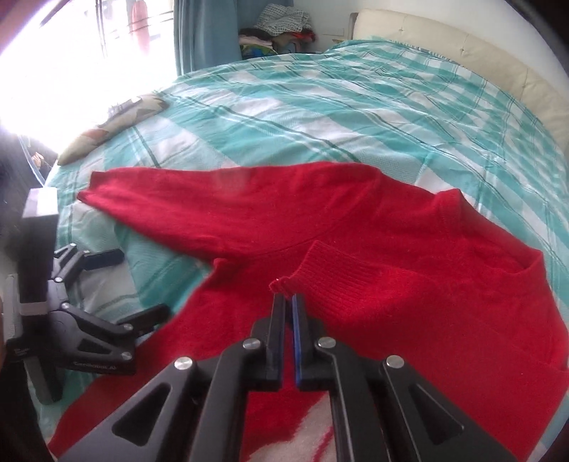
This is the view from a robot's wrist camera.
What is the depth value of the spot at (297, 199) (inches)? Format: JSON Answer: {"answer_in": 7.4}
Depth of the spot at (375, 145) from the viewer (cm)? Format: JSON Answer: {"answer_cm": 24.3}
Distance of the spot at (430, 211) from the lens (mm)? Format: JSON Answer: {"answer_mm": 172}
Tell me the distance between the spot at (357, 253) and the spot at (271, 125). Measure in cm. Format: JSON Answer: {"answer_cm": 23.0}
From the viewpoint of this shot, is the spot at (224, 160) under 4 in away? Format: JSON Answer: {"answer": false}
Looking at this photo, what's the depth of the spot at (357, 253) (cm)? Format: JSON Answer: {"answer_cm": 15.5}
